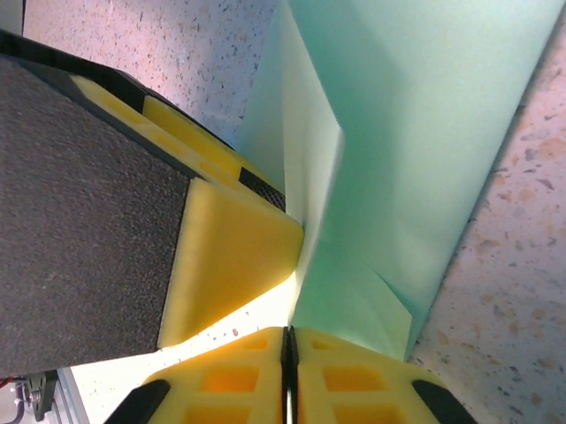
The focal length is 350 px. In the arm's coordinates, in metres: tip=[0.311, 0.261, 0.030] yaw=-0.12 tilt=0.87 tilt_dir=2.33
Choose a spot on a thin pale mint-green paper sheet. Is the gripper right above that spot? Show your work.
Thin pale mint-green paper sheet: at (423, 79)
Spot straight below the gripper: (337, 327)
Error right in the picture ≈ 0.030 m
Error up in the picture ≈ 0.070 m
Picture right, in the arm's axes = (cos(yaw), sin(yaw)) = (cos(-0.12), sin(-0.12)) = (0.993, -0.120)
Picture up, in the arm's axes = (-sin(yaw), cos(yaw)) = (0.120, 0.993)
Move = error right * picture right + error up * picture up = 0.030 * (0.993, -0.120) + 0.070 * (0.120, 0.993) = (0.038, 0.066) m
Target = tip + move = (0.311, 0.261) + (0.038, 0.066) = (0.349, 0.327) m
Distance to move = sqrt(0.038^2 + 0.066^2) = 0.076 m
Lined up (within 0.02 m)? 0.076 >= 0.02, so no
